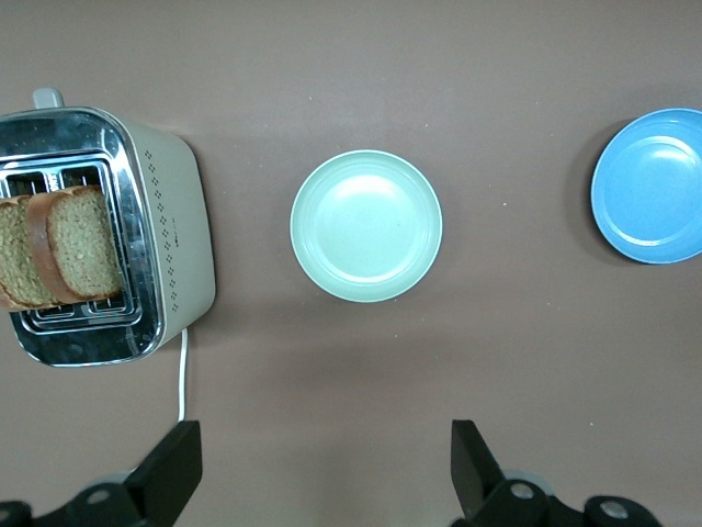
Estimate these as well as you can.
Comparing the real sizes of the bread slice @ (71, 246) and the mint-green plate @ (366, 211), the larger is the mint-green plate.
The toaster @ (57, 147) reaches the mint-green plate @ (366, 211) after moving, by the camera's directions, 28.8 cm to the right, 3.4 cm down and 18.4 cm forward.
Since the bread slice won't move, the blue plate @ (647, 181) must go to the left in the image to meet it.
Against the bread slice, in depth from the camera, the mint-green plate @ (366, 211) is farther.
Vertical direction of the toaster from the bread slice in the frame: up
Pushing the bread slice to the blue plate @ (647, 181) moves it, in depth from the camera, farther
